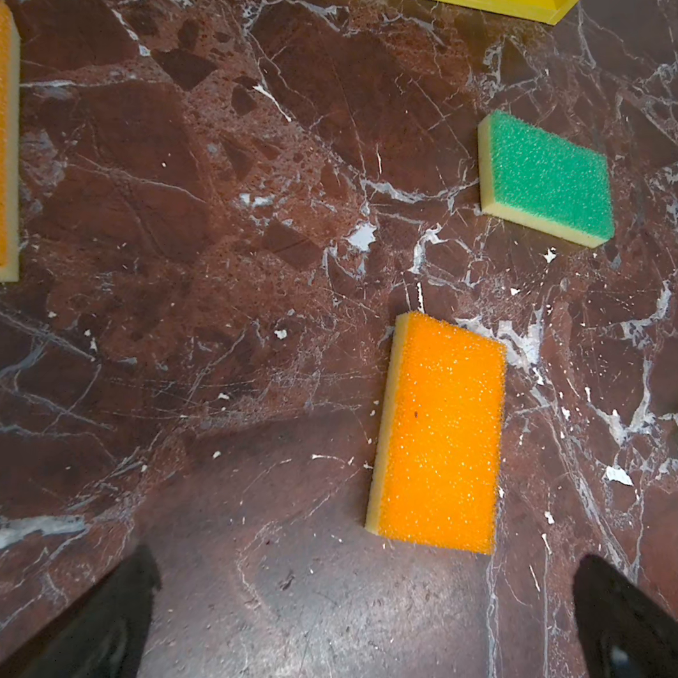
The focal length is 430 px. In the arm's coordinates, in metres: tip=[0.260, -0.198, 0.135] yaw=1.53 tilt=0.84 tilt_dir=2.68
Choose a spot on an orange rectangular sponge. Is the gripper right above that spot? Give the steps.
Orange rectangular sponge: pixel (438, 440)
Spot straight below the gripper: (252, 520)
Error right in the image ≈ 0.094 m
Error up in the image ≈ 0.035 m
Image right, in the arm's axes = (cos(yaw), sin(yaw)) = (cos(1.53), sin(1.53)) = (0.041, 0.999)
Image up, in the arm's axes = (-sin(yaw), cos(yaw)) = (-0.999, 0.041)
Move = error right * image right + error up * image up = 0.094 * (0.041, 0.999) + 0.035 * (-0.999, 0.041) = (-0.031, 0.095) m
Goal = tip + move = (0.260, -0.198) + (-0.031, 0.095) = (0.229, -0.103) m
Length of the move = sqrt((-0.031)^2 + 0.095^2) = 0.100 m
Lined up (within 0.02 m)? 0.100 >= 0.02, so no
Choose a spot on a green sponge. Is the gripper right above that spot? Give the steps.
Green sponge: pixel (545, 188)
Spot straight below the gripper: (252, 520)
Error right in the image ≈ 0.190 m
Error up in the image ≈ 0.205 m
Image right, in the arm's axes = (cos(yaw), sin(yaw)) = (cos(1.53), sin(1.53)) = (0.041, 0.999)
Image up, in the arm's axes = (-sin(yaw), cos(yaw)) = (-0.999, 0.041)
Move = error right * image right + error up * image up = 0.190 * (0.041, 0.999) + 0.205 * (-0.999, 0.041) = (-0.197, 0.198) m
Goal = tip + move = (0.260, -0.198) + (-0.197, 0.198) = (0.063, 0.000) m
Length of the move = sqrt((-0.197)^2 + 0.198^2) = 0.279 m
Lined up (within 0.02 m)? 0.279 >= 0.02, so no
